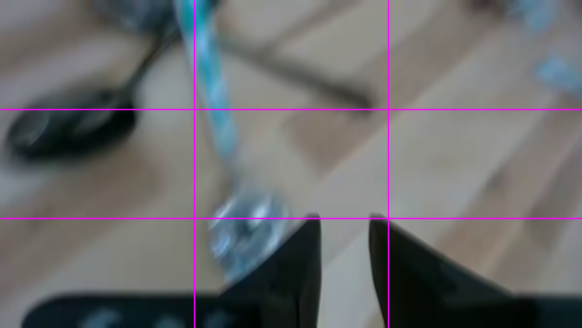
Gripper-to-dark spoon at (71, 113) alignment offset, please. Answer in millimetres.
141 millimeters to the left; 29 millimeters up

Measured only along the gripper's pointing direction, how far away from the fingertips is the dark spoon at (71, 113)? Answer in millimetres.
73 millimeters

